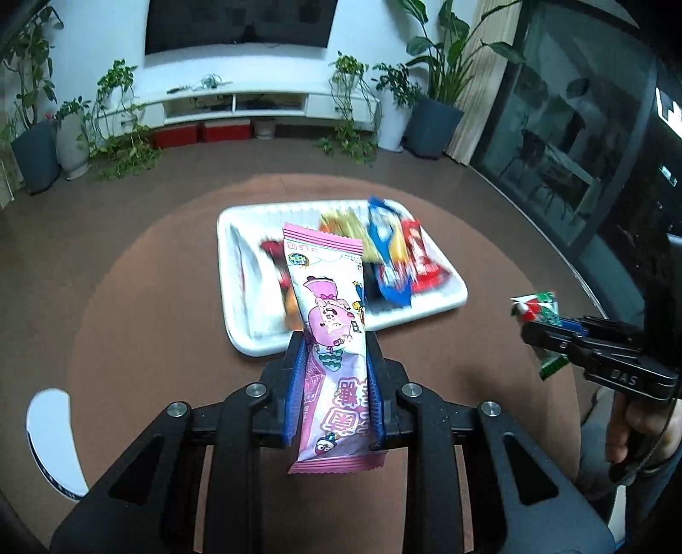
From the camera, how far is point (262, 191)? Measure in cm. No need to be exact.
41 centimeters
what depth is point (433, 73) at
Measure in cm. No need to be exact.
156 centimeters
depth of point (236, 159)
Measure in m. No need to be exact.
1.46 meters
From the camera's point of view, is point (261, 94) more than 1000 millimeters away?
Yes
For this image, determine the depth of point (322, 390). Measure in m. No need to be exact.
0.09 meters
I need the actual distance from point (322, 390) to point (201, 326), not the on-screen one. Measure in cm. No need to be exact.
19 centimeters
